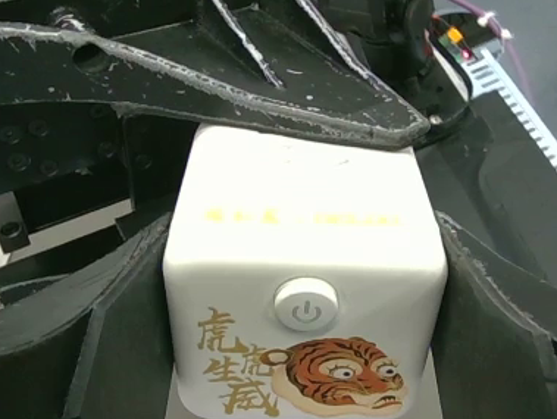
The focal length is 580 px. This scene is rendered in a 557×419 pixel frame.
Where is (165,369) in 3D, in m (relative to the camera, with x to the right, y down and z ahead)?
(-0.024, 0.034, 0.128)

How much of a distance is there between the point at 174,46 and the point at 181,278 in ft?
0.227

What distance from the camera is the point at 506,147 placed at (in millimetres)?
484

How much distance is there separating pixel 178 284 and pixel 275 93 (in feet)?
0.171

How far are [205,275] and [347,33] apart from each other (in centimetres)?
40.5

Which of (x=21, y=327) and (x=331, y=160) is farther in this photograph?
(x=331, y=160)

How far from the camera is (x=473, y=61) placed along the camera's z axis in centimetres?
54.0

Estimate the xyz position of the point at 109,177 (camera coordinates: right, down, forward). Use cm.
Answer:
(-5.4, -1.1, 18.7)

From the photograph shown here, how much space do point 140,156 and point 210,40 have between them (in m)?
0.042

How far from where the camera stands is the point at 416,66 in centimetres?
51.2

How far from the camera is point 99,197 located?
19.2cm

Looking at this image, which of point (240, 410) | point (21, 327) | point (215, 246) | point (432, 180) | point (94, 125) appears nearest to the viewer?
point (21, 327)

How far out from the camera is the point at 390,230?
0.114 m

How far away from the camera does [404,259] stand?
4.37 inches

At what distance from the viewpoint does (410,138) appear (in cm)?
13.3

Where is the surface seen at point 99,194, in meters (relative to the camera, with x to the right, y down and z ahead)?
(-0.059, -0.005, 0.191)

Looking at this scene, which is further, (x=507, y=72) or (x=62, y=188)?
(x=507, y=72)

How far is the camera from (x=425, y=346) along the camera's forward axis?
12.3 cm

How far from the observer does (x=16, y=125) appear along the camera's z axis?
0.157 metres

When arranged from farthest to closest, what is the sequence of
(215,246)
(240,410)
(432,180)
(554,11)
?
(554,11), (432,180), (240,410), (215,246)

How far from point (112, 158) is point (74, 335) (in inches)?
4.11

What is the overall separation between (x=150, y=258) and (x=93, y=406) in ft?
0.111

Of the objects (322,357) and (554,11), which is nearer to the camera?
(322,357)
